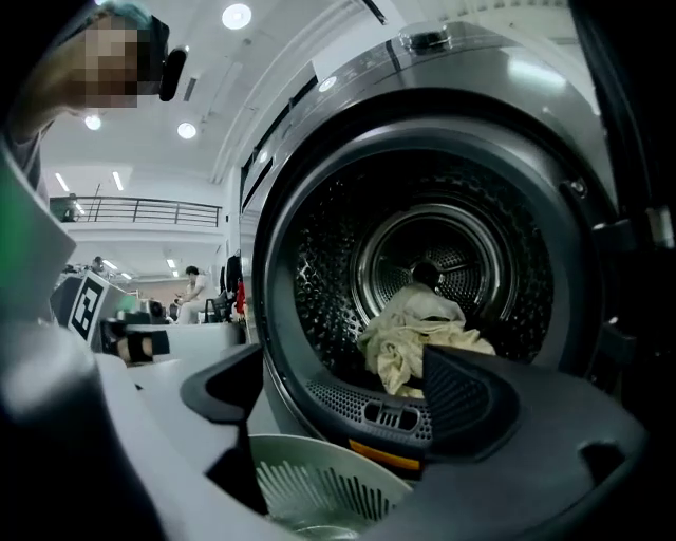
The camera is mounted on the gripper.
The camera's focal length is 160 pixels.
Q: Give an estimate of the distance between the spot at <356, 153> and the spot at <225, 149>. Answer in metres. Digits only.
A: 5.328
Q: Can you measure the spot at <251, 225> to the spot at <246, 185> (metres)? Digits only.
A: 0.150
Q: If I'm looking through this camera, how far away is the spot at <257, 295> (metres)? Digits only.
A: 0.292
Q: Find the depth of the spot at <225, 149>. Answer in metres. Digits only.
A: 3.234
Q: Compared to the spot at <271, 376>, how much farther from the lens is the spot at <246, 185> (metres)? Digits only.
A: 0.084
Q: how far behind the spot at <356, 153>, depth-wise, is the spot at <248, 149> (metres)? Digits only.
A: 3.281
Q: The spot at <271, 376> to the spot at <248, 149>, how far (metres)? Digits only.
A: 5.184
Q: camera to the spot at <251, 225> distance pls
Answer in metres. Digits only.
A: 0.281
